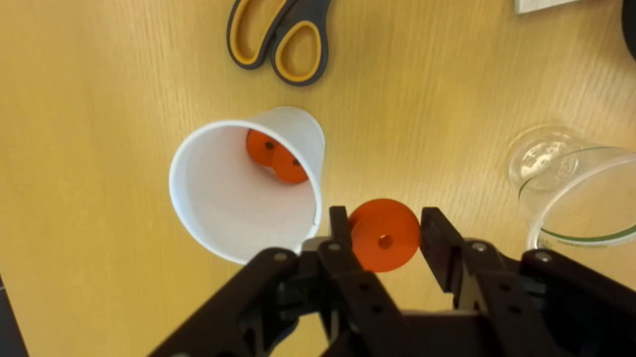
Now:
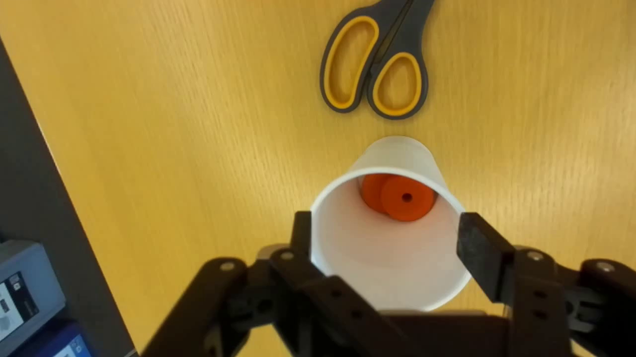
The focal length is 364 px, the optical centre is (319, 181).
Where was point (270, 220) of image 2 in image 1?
[164, 165]
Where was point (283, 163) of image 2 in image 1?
[183, 109]
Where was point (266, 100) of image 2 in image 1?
[172, 41]
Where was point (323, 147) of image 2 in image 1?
[225, 100]
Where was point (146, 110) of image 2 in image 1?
[41, 25]
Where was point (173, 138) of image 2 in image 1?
[69, 60]
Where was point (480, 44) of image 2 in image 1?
[378, 29]
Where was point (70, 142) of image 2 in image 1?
out of view
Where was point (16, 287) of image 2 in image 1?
out of view
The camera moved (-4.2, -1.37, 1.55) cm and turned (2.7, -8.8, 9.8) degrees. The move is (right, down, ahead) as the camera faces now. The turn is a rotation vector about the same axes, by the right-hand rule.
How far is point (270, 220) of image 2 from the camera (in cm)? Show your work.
Same point in image 1: (164, 165)
Lens distortion: small
With the camera's turn undone = (164, 165) rotated by (-2.7, 8.8, -9.8) degrees = (227, 203)
Disparity in x = 227 - 270 = -43 px
Pixels from centre = 227 - 319 = -92 px
Depth = (focal length * move right - pixels from centre * move ahead) / disparity = (364 * (-4.2) - (-92) * 1.55) / (-43) = (-1528.8 - (-142.6)) / (-43) = -1386.2 / (-43) = 32.2 cm
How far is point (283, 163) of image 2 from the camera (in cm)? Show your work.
Same point in image 1: (183, 109)
Lens distortion: small
With the camera's turn undone = (183, 109) rotated by (-2.7, 8.8, -9.8) degrees = (236, 148)
Disparity in x = 236 - 283 = -47 px
Pixels from centre = 236 - 319 = -83 px
Depth = (focal length * move right - pixels from centre * move ahead) / disparity = (364 * (-4.2) - (-83) * 1.55) / (-47) = (-1528.8 - (-128.65)) / (-47) = -1400.15 / (-47) = 29.8 cm
